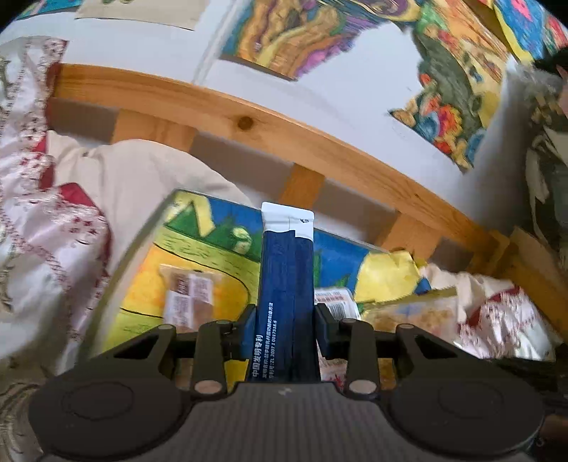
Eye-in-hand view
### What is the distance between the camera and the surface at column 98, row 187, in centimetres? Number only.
21.2

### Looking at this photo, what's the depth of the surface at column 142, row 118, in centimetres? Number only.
28.4

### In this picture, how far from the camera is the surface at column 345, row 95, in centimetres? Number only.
36.7

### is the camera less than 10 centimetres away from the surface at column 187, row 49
no

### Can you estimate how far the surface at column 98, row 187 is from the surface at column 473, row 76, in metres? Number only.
0.652

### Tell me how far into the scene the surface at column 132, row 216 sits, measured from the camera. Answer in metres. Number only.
0.240

